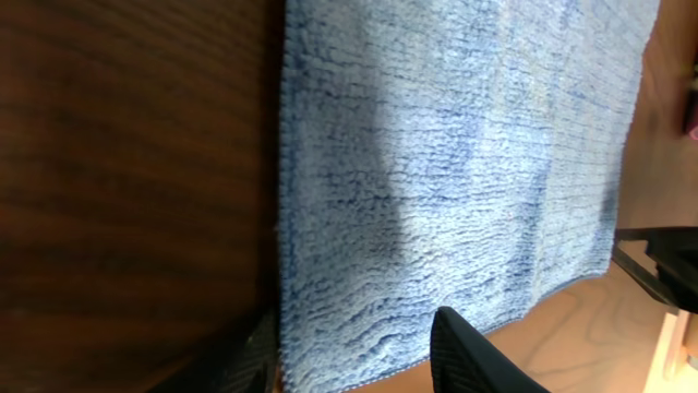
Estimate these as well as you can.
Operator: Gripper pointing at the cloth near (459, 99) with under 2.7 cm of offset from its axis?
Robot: No.
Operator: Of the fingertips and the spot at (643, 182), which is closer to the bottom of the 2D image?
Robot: The fingertips.
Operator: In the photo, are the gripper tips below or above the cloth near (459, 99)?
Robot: Below.
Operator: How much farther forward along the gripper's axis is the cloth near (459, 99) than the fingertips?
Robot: 6.0 cm.
